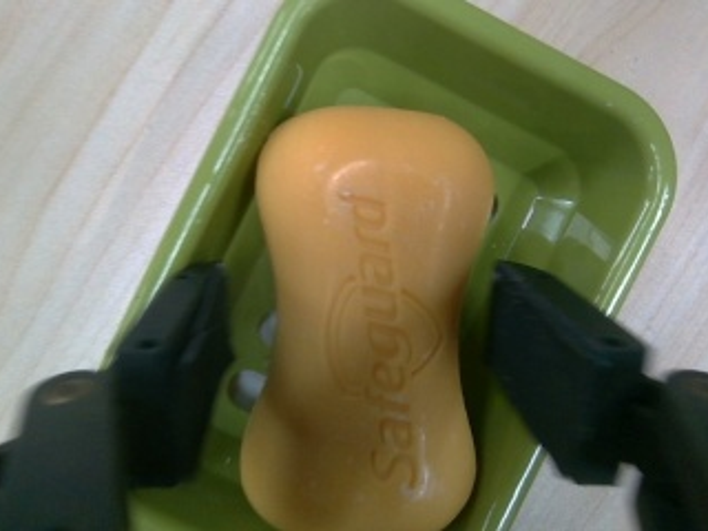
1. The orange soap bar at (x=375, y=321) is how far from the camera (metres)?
0.080 m
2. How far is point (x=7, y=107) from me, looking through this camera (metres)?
0.122 m
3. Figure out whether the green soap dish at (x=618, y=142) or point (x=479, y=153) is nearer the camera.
Point (x=479, y=153)
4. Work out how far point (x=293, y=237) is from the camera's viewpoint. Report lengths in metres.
0.082 m
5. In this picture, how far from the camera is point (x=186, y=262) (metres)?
0.090 m
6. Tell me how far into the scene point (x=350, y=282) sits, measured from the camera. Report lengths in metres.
0.080 m
